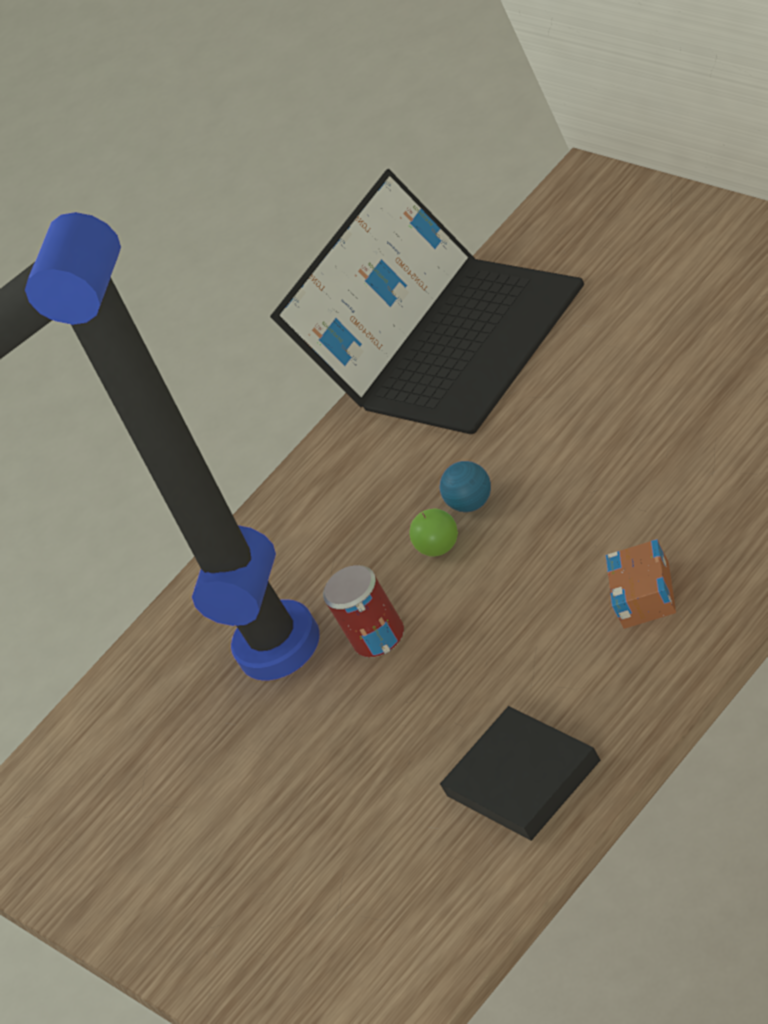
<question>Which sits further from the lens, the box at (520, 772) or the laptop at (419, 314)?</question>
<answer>laptop</answer>
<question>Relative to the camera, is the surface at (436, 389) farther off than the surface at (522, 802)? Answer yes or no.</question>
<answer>Yes.</answer>
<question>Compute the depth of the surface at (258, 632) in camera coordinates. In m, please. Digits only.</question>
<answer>3.92</answer>
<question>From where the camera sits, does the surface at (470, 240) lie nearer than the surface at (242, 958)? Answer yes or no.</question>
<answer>No.</answer>
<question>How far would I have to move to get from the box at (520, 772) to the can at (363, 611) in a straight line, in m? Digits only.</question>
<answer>0.35</answer>
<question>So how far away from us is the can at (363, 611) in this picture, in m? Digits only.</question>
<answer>3.84</answer>
